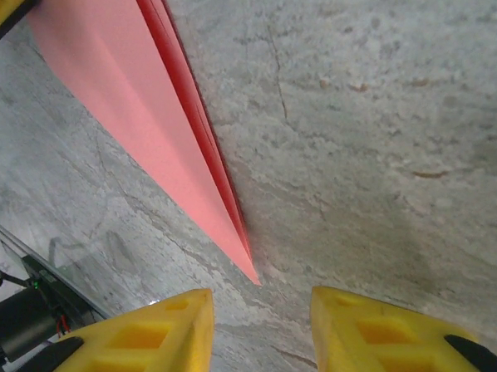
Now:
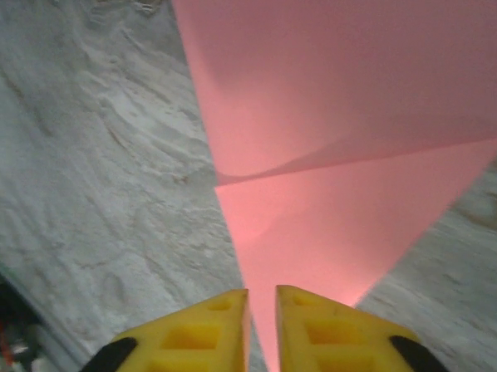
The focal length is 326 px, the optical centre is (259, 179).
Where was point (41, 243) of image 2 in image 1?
[58, 227]
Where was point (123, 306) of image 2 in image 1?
[132, 265]
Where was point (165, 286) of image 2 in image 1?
[153, 223]
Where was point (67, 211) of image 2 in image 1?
[57, 179]
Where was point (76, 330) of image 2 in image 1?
[113, 305]
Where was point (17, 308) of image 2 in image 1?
[70, 298]
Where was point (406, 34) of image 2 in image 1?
out of view
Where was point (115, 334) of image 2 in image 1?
[139, 299]
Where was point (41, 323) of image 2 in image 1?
[92, 308]
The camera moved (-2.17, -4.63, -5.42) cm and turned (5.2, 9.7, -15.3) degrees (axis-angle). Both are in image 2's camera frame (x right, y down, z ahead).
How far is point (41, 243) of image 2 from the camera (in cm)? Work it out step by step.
Same point in image 1: (58, 227)
Lens distortion: small
Corrected for the turn = (58, 227) rotated by (-5.2, -9.7, 15.3) degrees = (-41, 195)
Disparity in x = -41 - 41 = -82 px
Pixels from centre = -41 - 259 = -300 px
Depth = (focal length * move right - pixels from centre * move ahead) / disparity = (326 * (-2.17) - (-300) * (-5.42)) / (-82) = (-707.42 - 1626) / (-82) = -2333.42 / (-82) = 28.5 cm
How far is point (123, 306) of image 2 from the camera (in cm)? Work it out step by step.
Same point in image 1: (132, 265)
Lens distortion: small
Corrected for the turn = (132, 265) rotated by (-5.2, -9.7, 15.3) degrees = (34, 258)
Disparity in x = 34 - 123 = -89 px
Pixels from centre = 34 - 259 = -225 px
Depth = (focal length * move right - pixels from centre * move ahead) / disparity = (326 * (-2.17) - (-225) * (-5.42)) / (-89) = (-707.42 - 1219.5) / (-89) = -1926.92 / (-89) = 21.7 cm
